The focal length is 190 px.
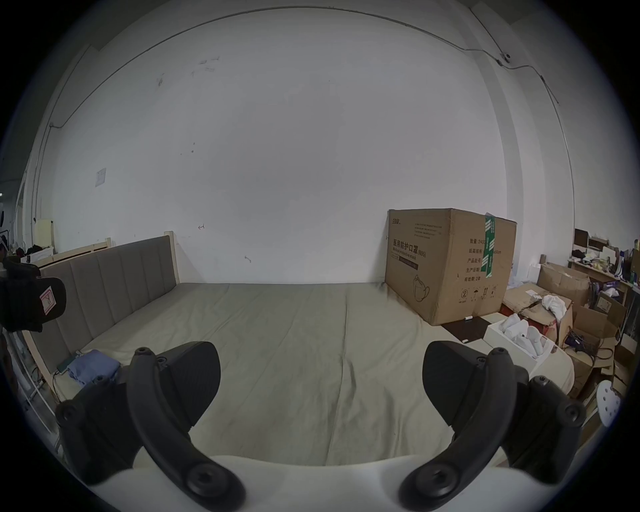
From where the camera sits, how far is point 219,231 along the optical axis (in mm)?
1118

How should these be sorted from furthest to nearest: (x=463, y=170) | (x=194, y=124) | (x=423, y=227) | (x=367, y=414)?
(x=463, y=170) > (x=194, y=124) > (x=423, y=227) > (x=367, y=414)

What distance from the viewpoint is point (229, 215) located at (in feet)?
3.62

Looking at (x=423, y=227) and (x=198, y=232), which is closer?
(x=423, y=227)

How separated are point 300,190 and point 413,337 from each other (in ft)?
3.22

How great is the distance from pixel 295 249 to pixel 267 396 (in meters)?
0.90

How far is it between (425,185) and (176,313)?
1668mm

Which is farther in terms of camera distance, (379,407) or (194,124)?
(194,124)

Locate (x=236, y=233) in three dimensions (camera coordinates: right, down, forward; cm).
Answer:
(-53.1, -14.6, 113.1)

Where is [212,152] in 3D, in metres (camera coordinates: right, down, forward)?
(-0.711, -0.693, 1.009)

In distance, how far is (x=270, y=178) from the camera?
3.552ft

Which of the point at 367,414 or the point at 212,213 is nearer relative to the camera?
the point at 367,414

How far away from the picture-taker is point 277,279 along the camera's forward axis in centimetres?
120.6

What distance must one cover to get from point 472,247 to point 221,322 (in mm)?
1099

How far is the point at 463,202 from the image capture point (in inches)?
45.11

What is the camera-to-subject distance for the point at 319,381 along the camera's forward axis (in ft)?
1.44

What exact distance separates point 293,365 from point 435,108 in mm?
1842

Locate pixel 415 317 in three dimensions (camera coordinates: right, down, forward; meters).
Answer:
(0.429, 0.276, 0.754)

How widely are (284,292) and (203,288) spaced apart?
21.41 inches

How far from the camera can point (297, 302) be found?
36.85 inches

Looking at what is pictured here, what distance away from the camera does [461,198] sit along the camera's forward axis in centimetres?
114.2

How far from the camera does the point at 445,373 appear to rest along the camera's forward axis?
0.215 ft

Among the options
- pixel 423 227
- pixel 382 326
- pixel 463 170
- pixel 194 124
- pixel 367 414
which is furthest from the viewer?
pixel 463 170
